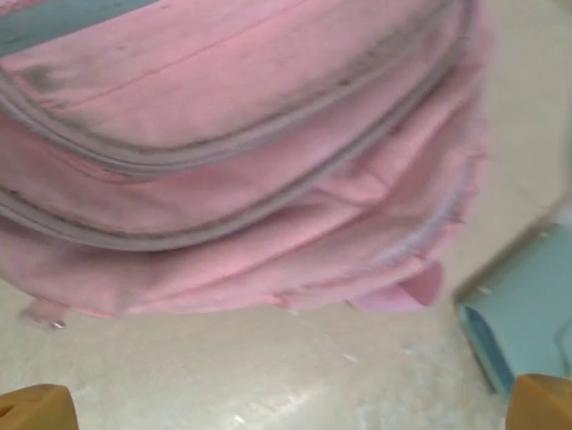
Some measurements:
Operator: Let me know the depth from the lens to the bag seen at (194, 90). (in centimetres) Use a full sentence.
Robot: Relative to the camera, the bag seen at (194, 90) sits at a depth of 15.6 cm.
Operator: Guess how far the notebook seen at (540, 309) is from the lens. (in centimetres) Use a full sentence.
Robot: The notebook seen at (540, 309) has a depth from the camera of 32.6 cm.
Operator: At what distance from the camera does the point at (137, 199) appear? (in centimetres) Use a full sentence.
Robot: The z-distance from the camera to the point at (137, 199) is 16.4 cm.
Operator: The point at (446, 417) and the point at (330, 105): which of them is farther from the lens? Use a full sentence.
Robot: In terms of distance to the camera, between the point at (446, 417) and the point at (330, 105) the larger belongs to the point at (446, 417).
